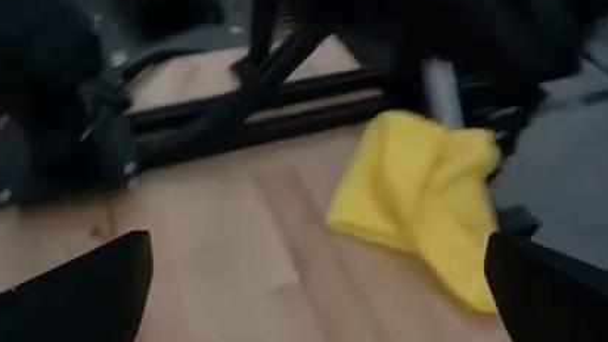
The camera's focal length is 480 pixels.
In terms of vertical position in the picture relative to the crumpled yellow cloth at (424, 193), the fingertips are further down.
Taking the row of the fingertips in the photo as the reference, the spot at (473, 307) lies below it.
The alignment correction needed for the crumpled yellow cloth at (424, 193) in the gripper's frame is 0.107 metres right and 0.099 metres down.
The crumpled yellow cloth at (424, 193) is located 0.320 metres from the end effector's fingertips.
